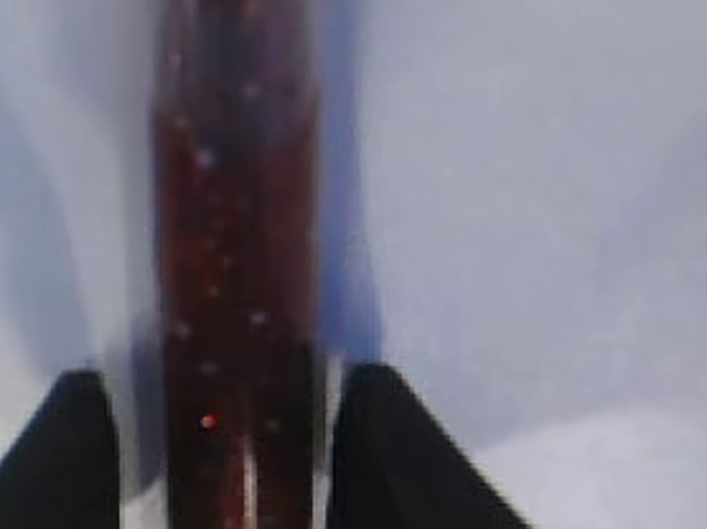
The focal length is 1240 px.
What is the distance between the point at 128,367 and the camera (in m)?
0.122

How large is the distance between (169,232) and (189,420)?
0.060 feet

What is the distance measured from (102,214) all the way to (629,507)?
0.061m

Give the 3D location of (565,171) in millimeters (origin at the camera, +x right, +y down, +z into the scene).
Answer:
(19, -8, 113)

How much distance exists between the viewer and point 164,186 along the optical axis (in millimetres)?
101

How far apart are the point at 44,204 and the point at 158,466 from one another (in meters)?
0.031

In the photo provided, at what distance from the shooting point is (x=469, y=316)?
0.120m

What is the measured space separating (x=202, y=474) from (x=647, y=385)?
0.143 feet

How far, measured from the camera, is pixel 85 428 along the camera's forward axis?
10.2 cm

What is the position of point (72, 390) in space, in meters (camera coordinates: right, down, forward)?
(-0.025, 0.011, 0.109)

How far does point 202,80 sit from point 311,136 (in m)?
0.011

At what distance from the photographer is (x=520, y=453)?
0.423 ft

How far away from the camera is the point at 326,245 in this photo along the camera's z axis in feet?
0.380

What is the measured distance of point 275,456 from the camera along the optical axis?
114mm

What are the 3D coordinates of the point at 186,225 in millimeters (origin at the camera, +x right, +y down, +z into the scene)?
(-14, -3, 102)

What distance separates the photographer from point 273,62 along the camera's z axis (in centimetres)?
9.6

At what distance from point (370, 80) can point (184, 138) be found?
19mm

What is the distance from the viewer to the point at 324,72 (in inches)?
4.21
